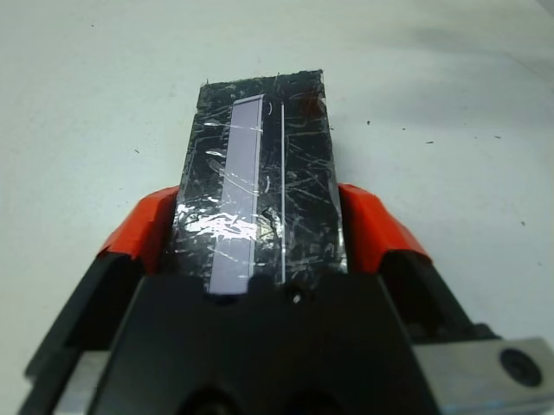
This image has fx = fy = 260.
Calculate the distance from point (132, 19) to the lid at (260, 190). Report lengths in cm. 25.3 cm
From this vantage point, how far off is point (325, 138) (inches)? 4.4 in
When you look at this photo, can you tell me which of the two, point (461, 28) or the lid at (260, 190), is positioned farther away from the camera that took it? Point (461, 28)
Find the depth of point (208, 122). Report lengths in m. 0.124 m
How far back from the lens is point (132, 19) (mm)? 241 mm
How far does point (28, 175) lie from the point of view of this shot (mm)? 166 mm
